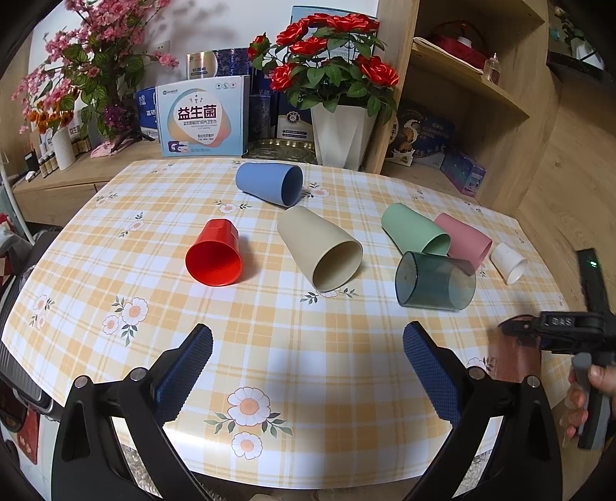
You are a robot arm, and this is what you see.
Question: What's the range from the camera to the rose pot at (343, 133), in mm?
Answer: approx. 489 millimetres

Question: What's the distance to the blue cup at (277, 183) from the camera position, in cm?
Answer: approx. 34.8 centimetres

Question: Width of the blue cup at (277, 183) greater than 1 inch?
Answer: yep

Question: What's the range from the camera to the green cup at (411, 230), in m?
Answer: approx. 0.306 metres

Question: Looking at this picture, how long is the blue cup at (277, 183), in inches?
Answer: approx. 4.7 inches

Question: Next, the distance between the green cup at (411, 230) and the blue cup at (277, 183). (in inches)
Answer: approx. 8.2 inches

